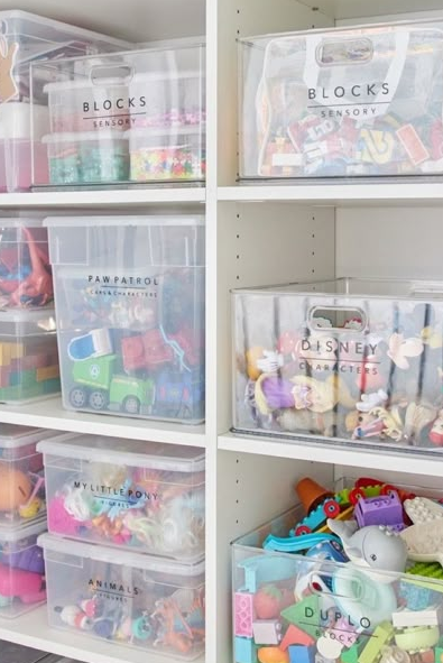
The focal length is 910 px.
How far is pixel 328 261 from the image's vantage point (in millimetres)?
1685

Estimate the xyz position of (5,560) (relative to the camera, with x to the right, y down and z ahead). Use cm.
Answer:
(-38, 40, 166)

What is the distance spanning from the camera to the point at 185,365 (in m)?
1.43

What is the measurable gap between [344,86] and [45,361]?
774 millimetres

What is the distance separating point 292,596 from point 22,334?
65 cm

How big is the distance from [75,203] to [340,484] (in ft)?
2.39

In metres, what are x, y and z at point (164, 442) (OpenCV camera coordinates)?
(-0.09, 0.17, 1.47)

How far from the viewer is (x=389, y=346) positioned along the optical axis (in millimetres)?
1237

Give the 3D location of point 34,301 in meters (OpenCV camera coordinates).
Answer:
(-0.33, -0.06, 1.64)

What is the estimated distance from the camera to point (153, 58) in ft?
4.65

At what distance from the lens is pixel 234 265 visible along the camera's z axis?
4.56 ft

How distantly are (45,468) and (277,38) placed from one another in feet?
2.71

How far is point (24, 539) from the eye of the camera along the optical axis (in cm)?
167

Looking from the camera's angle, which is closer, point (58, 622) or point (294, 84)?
point (294, 84)

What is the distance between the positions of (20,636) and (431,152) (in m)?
1.05

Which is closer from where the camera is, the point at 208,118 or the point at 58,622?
the point at 208,118

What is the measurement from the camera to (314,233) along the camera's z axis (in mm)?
1637

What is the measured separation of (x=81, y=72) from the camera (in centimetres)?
151

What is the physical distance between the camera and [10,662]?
1732 millimetres

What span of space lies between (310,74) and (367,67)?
0.09 metres
